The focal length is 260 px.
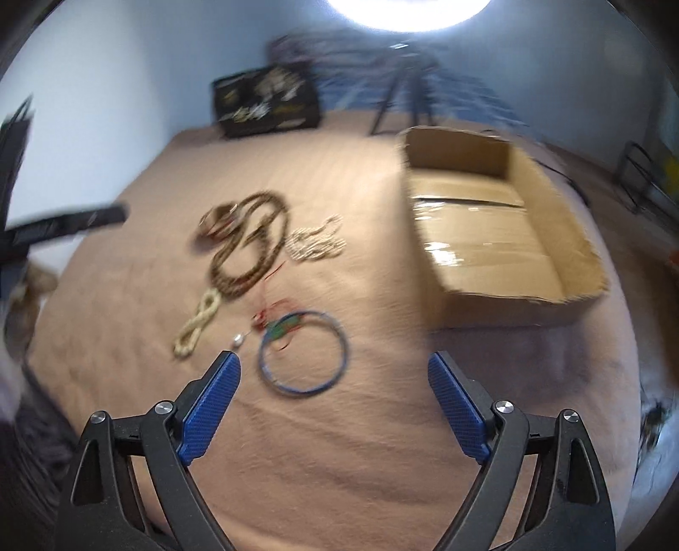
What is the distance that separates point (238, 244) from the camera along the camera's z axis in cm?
28.1

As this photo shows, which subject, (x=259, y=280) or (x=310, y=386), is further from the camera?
(x=259, y=280)

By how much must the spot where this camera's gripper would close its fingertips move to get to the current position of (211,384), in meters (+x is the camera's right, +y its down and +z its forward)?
(-0.047, 0.002, -0.044)

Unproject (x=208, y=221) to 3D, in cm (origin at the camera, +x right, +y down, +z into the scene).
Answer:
(-16.3, -7.9, 30.4)

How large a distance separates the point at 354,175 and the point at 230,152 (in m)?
0.285

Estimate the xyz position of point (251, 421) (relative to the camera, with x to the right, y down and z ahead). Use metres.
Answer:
(-0.062, 0.106, 0.170)

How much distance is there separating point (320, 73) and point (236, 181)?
92.6 centimetres

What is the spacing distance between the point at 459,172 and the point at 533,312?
25.2cm

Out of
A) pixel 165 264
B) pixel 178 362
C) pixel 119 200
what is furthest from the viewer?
pixel 119 200

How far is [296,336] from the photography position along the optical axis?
0.209m

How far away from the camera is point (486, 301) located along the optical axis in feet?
0.461

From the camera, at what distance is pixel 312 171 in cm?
35.9

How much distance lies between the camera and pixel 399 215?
0.279m

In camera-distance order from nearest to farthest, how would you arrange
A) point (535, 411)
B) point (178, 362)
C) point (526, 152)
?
point (535, 411) < point (178, 362) < point (526, 152)

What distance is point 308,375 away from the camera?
18.9 cm

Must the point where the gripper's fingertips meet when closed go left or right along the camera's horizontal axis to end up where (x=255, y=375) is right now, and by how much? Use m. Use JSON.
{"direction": "left", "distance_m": 0.064}

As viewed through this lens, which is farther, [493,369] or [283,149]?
[283,149]

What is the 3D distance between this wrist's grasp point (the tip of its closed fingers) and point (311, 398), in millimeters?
71

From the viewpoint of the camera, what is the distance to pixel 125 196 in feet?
1.442

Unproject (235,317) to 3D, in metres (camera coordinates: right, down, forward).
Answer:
(-0.090, 0.033, 0.227)

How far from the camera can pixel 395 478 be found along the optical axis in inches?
5.36

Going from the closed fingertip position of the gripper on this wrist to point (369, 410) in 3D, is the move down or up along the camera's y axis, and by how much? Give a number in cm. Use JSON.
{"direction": "down", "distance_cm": 5.5}

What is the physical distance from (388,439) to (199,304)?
0.211 metres

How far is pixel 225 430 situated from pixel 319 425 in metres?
0.076

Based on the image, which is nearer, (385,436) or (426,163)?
(385,436)

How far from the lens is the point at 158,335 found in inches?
8.78

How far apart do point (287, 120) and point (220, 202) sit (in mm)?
254
